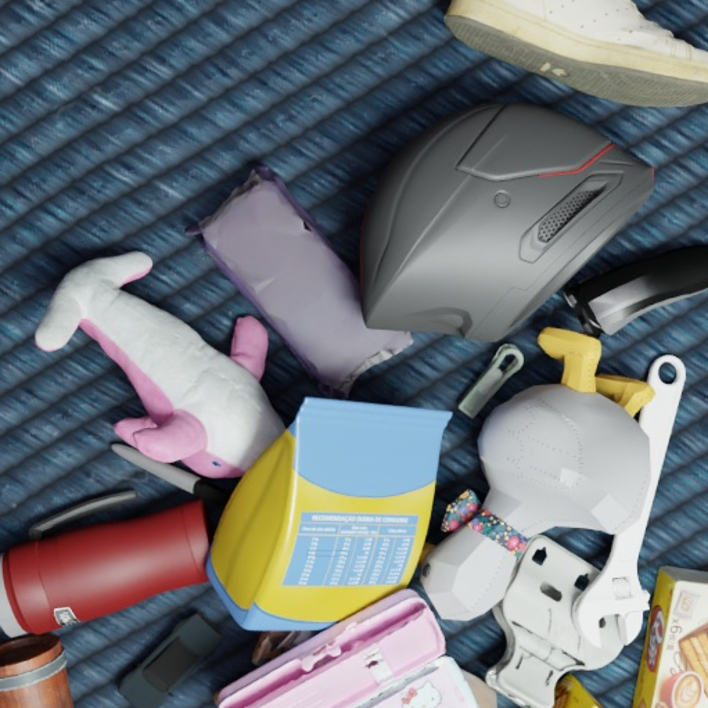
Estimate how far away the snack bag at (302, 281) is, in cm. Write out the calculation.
Edge pixels: (228, 197), (372, 367)
Physical size ~ 19.6 cm
Size in pixels = sqrt((372 - 228)**2 + (367 - 197)**2) = 223 px
Focal length ~ 1270 px
Depth = focal length * physical size / size in pixels = 1270 * 19.6 / 223 = 111.6 cm
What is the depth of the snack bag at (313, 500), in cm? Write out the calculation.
Edge pixels: (220, 518), (432, 516)
Physical size ~ 18.0 cm
Size in pixels = sqrt((432 - 220)**2 + (518 - 516)**2) = 212 px
Depth = focal length * physical size / size in pixels = 1270 * 18.0 / 212 = 107.8 cm
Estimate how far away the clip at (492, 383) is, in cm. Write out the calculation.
Edge pixels: (519, 348), (459, 413)
Physical size ~ 7.9 cm
Size in pixels = sqrt((519 - 459)**2 + (413 - 348)**2) = 88 px
Depth = focal length * physical size / size in pixels = 1270 * 7.9 / 88 = 114.0 cm
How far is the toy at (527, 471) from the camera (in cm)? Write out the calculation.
Edge pixels: (590, 335), (470, 620)
Physical size ~ 26.6 cm
Size in pixels = sqrt((590 - 470)**2 + (620 - 335)**2) = 309 px
Depth = focal length * physical size / size in pixels = 1270 * 26.6 / 309 = 109.3 cm
